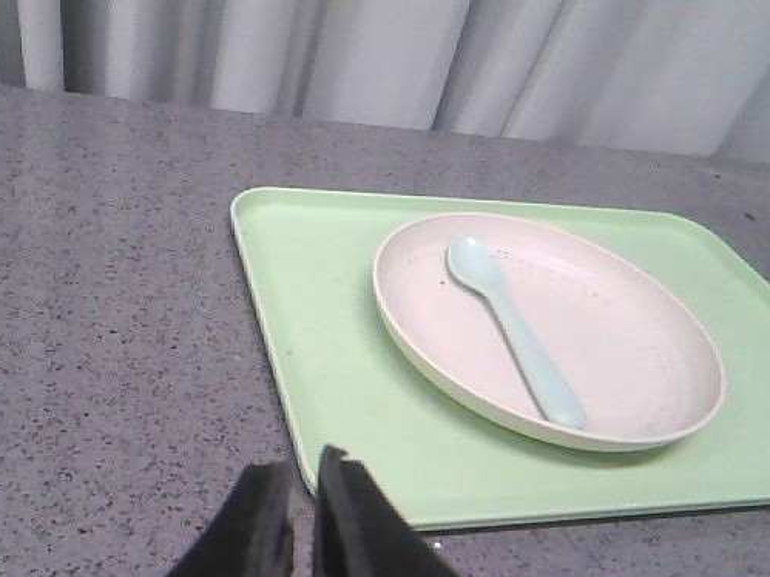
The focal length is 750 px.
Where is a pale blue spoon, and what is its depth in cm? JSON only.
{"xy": [472, 263], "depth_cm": 47.2}
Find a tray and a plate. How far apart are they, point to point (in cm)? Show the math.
Tray: at (454, 471), depth ≈ 35.2 cm
Plate: at (644, 369), depth ≈ 43.6 cm
Gap across the image ≈ 13.2 cm
Depth gap = 43.6 - 35.2 = 8.4 cm
Distance = √(gap across the image² + depth gap²) = √(13.2² + 8.4²) = 15.6 cm
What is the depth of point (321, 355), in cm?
39.6
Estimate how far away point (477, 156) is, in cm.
64.1
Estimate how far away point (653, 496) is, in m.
0.37
